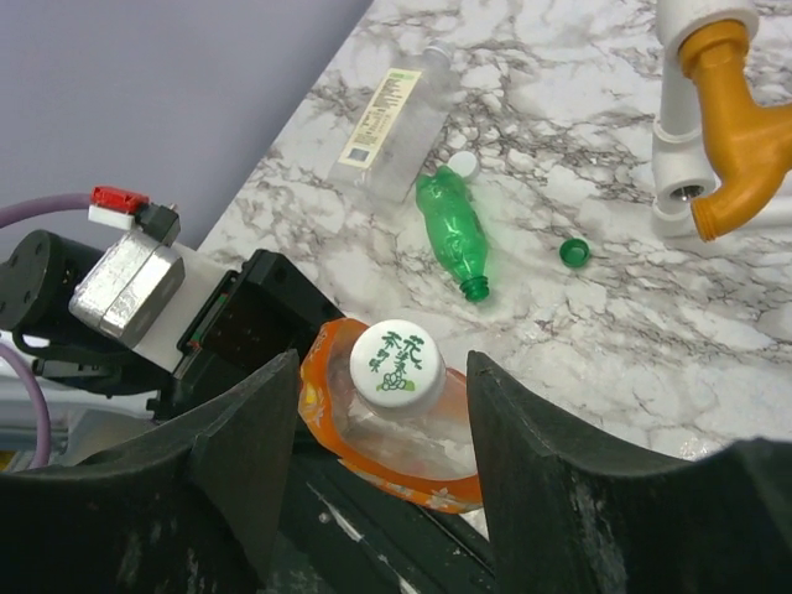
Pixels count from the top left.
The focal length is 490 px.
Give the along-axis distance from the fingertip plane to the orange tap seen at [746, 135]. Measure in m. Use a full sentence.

Only counting the approach direction, the orange tap seen at [746, 135] is forward of the fingertip plane by 0.101 metres.

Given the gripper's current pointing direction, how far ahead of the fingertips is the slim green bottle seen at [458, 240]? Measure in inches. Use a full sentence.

The forward offset of the slim green bottle seen at [458, 240] from the gripper's fingertips along the gripper's axis is 12.1 inches.

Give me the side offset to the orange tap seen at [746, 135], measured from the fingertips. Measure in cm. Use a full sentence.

The arm's lateral step to align the jaws with the orange tap seen at [746, 135] is 15.2 centimetres to the right.

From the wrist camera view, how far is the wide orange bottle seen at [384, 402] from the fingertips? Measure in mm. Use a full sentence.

The wide orange bottle seen at [384, 402] sits 12 millimetres from the gripper's fingertips.

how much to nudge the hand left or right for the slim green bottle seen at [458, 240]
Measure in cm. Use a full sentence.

Relative to the jaws, the side-to-side position of the slim green bottle seen at [458, 240] is 7.1 centimetres to the right.

